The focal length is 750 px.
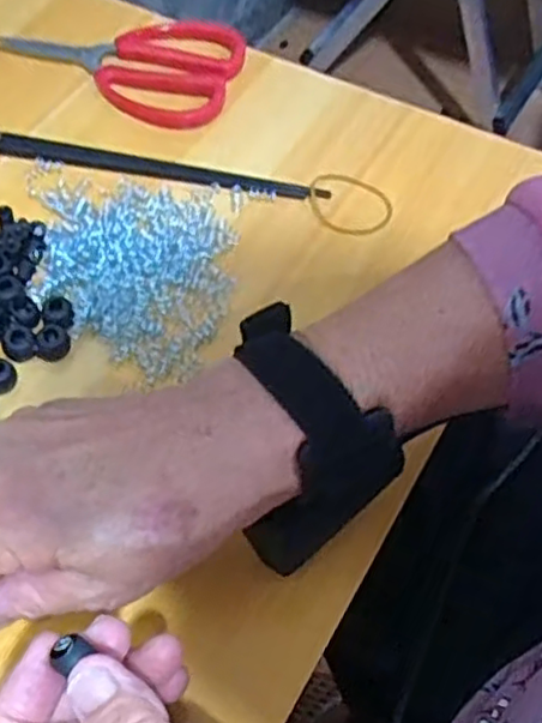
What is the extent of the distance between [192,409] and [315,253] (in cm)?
20.2

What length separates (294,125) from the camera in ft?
1.688

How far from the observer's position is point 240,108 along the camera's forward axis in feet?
1.695

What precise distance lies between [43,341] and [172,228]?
0.326ft

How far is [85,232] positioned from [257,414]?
202 mm

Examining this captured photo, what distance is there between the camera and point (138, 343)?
385 millimetres

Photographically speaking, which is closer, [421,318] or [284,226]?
[421,318]

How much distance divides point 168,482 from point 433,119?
1.178 ft

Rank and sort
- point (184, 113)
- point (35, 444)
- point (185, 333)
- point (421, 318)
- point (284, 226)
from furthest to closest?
point (184, 113)
point (284, 226)
point (185, 333)
point (421, 318)
point (35, 444)

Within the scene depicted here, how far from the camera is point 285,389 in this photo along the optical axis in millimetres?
302

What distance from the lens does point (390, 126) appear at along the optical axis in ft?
1.694

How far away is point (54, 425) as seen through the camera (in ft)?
0.833

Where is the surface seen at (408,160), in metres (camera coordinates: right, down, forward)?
(0.079, -0.116, 0.496)

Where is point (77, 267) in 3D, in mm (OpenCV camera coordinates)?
(-102, -48, 399)

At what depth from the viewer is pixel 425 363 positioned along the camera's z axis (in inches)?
10.52

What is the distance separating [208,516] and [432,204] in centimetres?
28.9

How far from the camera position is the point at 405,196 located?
0.478 metres

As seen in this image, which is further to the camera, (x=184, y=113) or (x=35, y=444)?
(x=184, y=113)

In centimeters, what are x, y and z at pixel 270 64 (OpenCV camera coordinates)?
(-0.4, -19.1, 54.5)

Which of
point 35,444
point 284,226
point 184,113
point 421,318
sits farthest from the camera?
point 184,113

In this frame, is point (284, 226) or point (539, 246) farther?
point (284, 226)

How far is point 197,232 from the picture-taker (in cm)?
43.9

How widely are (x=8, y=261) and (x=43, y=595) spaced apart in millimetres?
206
